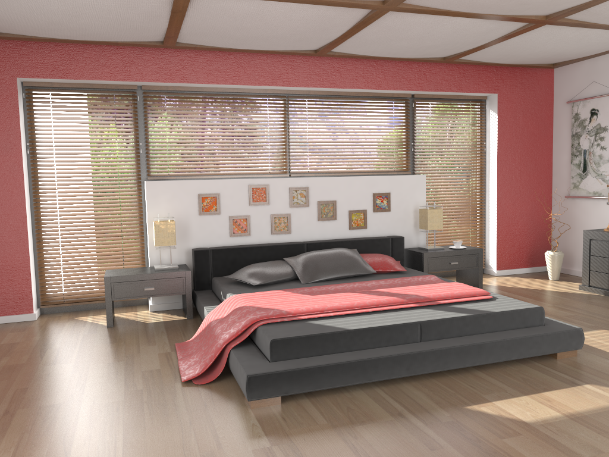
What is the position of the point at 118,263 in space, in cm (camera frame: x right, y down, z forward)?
(-177, 34, 503)

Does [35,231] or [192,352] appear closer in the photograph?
[192,352]

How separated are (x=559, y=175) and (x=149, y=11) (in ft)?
16.2

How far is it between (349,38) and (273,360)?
2.92 meters

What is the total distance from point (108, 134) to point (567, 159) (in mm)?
5024

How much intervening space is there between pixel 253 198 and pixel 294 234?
0.55 metres

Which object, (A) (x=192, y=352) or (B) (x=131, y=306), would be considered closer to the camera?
(A) (x=192, y=352)

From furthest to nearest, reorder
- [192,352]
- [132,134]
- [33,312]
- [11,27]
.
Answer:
[132,134]
[33,312]
[11,27]
[192,352]

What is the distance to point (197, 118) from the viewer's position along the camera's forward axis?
17.1 ft

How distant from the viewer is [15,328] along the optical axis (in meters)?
4.41

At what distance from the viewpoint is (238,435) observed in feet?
7.98

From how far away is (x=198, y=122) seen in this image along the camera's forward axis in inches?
205

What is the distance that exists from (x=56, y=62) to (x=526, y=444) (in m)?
4.53

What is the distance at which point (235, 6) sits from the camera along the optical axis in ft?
11.8

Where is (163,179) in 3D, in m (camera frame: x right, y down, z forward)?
(-1.37, -0.48, 5.13)

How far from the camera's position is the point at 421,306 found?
3525 millimetres

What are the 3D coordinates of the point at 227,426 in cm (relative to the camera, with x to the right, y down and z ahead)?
(-37, 95, 252)

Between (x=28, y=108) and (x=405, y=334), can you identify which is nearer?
(x=405, y=334)

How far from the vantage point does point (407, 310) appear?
3.42 metres

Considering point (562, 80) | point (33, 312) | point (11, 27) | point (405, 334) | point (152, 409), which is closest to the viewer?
point (152, 409)

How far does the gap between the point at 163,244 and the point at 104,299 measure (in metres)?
0.95

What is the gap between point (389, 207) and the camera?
5.57 m

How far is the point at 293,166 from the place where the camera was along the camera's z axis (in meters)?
5.56
